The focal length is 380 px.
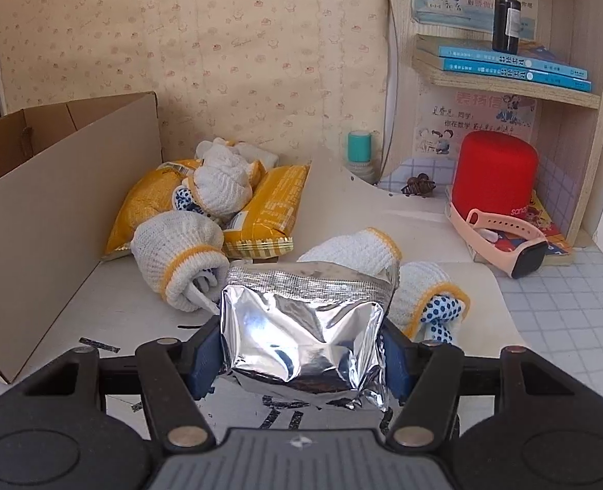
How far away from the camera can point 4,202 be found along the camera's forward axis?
188 millimetres

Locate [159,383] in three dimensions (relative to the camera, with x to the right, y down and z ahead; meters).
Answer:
(-0.029, 0.029, 0.072)

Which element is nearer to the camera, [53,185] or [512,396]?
[512,396]

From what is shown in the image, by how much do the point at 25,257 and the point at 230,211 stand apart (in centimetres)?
16.3

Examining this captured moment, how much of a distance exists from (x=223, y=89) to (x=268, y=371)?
0.376 metres

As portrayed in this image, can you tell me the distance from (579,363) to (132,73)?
529 mm

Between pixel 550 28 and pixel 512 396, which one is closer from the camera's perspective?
pixel 512 396

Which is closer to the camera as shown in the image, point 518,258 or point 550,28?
point 518,258

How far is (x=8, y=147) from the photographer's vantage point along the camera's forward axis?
15.14 inches

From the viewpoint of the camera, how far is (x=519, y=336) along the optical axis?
8.90 inches

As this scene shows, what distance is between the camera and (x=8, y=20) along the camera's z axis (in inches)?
14.24

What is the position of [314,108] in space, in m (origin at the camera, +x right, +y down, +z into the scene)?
(0.014, -0.152, 0.411)

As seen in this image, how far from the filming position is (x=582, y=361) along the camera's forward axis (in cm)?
20.1

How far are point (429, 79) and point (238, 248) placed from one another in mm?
198

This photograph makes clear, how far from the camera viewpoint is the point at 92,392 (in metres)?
0.063

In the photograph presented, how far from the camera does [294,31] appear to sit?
1.184 feet

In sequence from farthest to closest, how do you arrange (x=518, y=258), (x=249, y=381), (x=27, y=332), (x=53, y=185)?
(x=518, y=258), (x=53, y=185), (x=27, y=332), (x=249, y=381)

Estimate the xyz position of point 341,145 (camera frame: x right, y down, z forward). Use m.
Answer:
(0.047, -0.114, 0.431)

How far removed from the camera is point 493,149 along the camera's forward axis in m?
0.289

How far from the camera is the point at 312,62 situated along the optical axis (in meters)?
0.378

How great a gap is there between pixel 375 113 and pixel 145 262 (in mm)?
292

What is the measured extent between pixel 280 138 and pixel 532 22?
318mm

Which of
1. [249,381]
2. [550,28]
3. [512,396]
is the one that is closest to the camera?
[512,396]
